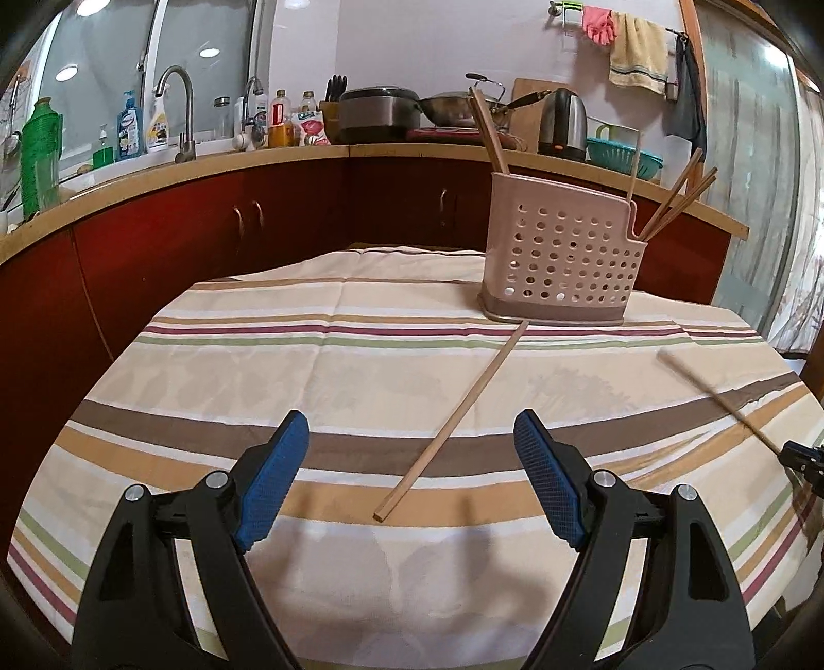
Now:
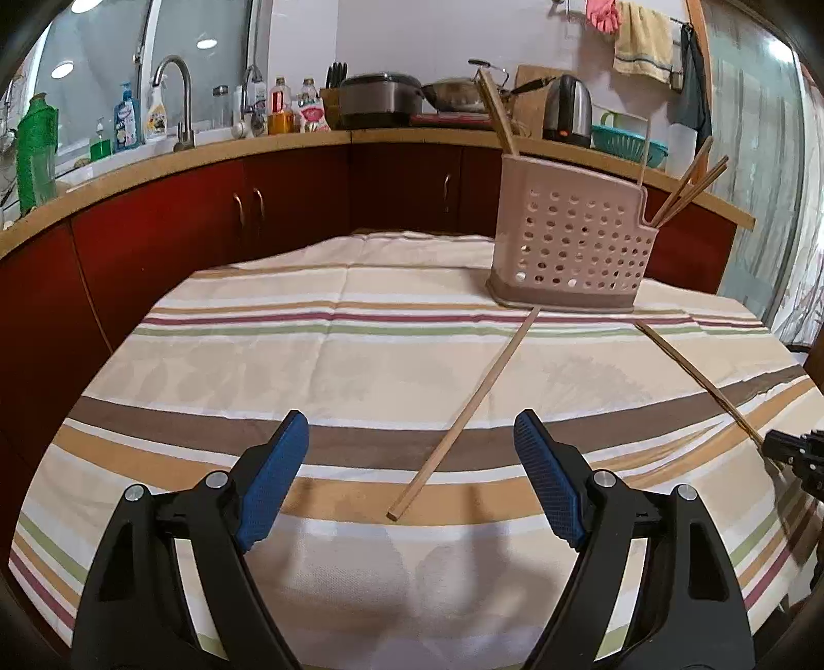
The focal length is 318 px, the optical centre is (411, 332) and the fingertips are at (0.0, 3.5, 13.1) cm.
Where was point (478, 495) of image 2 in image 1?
[462, 500]
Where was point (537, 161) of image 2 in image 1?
[526, 177]
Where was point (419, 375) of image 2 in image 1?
[408, 386]
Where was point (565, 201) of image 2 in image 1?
[553, 217]
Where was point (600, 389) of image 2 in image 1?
[585, 400]
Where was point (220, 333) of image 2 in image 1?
[218, 343]
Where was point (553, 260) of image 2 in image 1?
[541, 274]
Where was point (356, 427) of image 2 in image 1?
[347, 434]
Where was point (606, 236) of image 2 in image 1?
[594, 250]
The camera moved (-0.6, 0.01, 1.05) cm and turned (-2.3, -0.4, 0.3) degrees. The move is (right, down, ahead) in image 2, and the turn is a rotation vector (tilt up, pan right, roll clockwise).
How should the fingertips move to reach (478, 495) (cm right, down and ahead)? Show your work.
In image 1: (462, 500)
Lens distortion: too large to triangulate
Depth by eye ≈ 14.4 cm
Right of the camera ≈ 3.4 cm
Down from the camera ≈ 8.3 cm
Offset = (right, down, depth) − fingertips = (3.4, 8.3, 14.4) − (0.0, 3.5, 13.1) = (3.4, 4.8, 1.3) cm
Between the fingers? no
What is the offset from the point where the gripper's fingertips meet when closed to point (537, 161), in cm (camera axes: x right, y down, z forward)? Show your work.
In image 1: (526, 177)
Lens distortion: too large to triangulate
Depth by eye ≈ 22.6 cm
Right of the camera ≈ 10.7 cm
Down from the camera ≈ -14.6 cm
Offset = (right, down, depth) − fingertips = (10.7, -14.6, 22.6) − (0.0, 3.5, 13.1) = (10.7, -18.1, 9.5) cm
Between the fingers? no
